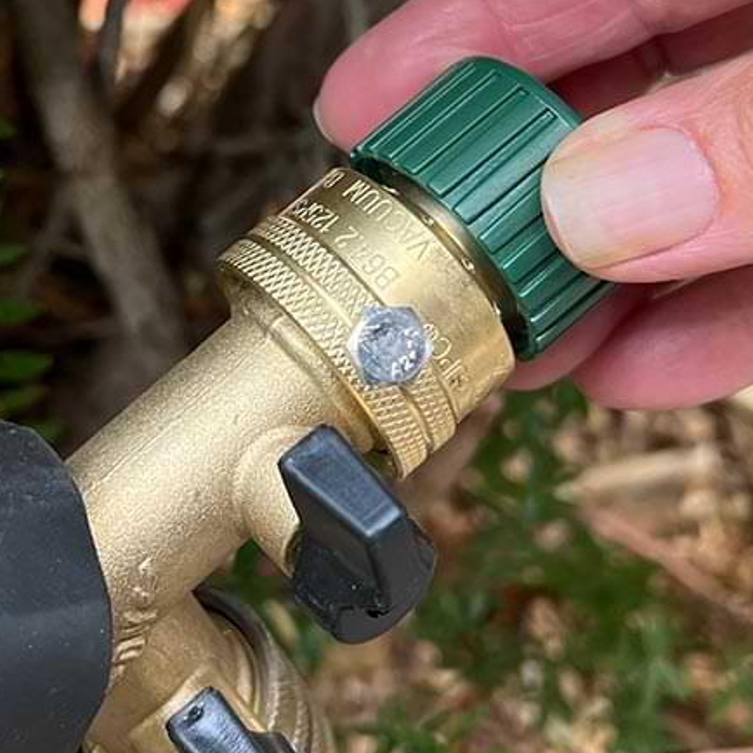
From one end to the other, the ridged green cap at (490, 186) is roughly 4cm.
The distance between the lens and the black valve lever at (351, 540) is 29cm.
